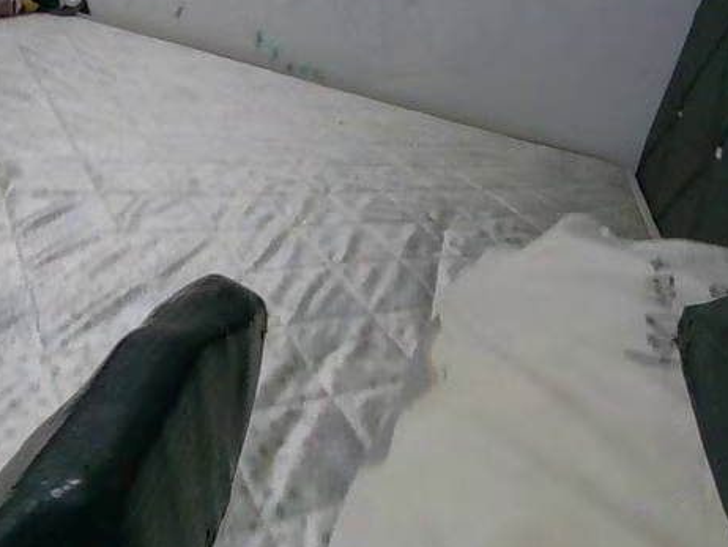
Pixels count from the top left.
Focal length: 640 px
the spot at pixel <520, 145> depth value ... 50.9 inches
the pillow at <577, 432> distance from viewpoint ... 11.6 inches
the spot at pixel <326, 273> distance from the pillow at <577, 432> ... 17.7 inches
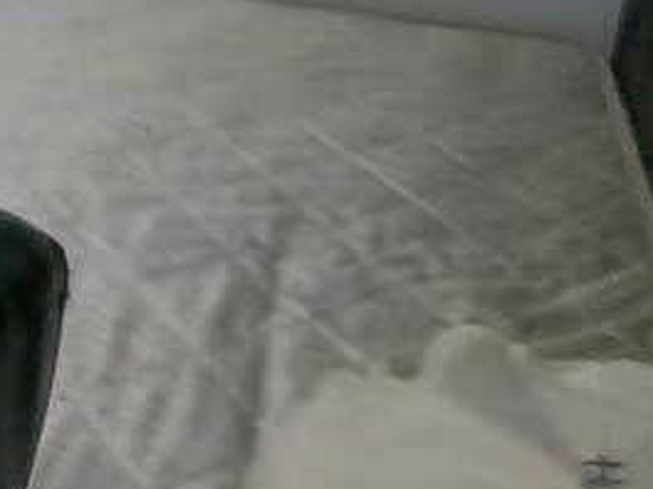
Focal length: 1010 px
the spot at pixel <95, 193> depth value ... 34.2 inches
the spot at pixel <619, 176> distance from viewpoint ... 38.7 inches
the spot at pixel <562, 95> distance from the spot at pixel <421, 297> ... 16.6 inches
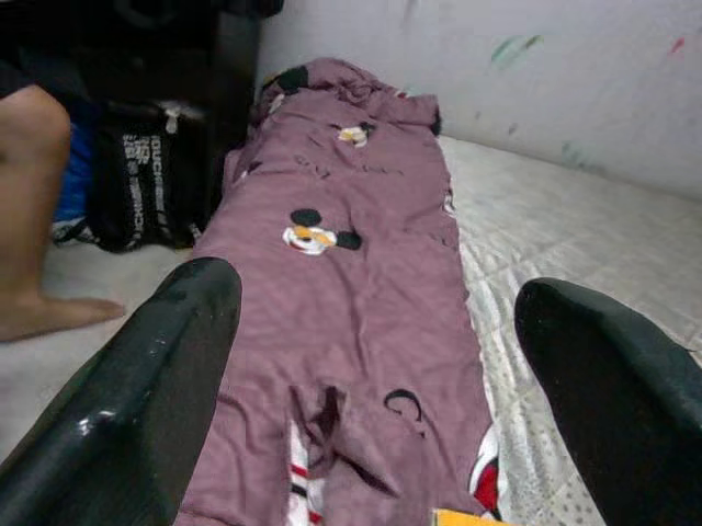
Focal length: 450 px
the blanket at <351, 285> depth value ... 25.1 inches
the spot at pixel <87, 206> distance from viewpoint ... 46.7 inches
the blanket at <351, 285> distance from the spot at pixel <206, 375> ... 21.9 inches
